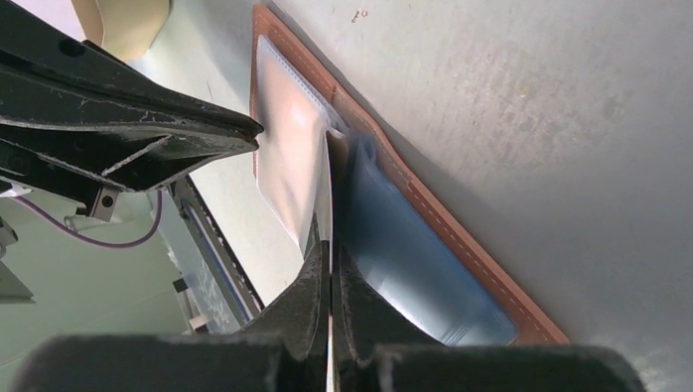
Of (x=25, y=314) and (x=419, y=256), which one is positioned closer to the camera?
(x=419, y=256)

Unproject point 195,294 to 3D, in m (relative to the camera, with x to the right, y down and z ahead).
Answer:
(-0.297, 0.193, 0.827)

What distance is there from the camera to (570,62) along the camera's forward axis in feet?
0.258

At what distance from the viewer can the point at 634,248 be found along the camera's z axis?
8.1 centimetres

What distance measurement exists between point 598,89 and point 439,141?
0.141 ft

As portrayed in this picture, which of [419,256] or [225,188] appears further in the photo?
[225,188]

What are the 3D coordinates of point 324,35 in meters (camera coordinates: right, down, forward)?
(-0.007, -0.053, 0.142)

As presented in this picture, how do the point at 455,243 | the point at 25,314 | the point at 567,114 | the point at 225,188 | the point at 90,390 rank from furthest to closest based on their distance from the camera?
the point at 25,314
the point at 225,188
the point at 455,243
the point at 567,114
the point at 90,390

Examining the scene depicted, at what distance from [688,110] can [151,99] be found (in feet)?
0.561

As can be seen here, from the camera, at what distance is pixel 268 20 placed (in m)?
0.165

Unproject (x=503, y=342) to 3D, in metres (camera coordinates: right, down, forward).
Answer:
(0.040, 0.038, 0.110)

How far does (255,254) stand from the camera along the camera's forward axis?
32.4 centimetres

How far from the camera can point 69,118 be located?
162 mm

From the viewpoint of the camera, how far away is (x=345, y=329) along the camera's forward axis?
78mm

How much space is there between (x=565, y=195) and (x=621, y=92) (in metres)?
0.023

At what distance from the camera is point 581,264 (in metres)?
0.091

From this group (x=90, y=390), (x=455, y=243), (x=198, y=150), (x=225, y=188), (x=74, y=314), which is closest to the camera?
(x=90, y=390)

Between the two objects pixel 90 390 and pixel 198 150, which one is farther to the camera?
pixel 198 150

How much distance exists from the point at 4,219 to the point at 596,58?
1.169 m

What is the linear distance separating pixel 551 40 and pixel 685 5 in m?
0.021

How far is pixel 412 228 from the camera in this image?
0.128 meters

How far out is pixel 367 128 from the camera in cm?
13.6

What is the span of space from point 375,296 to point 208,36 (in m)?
0.196
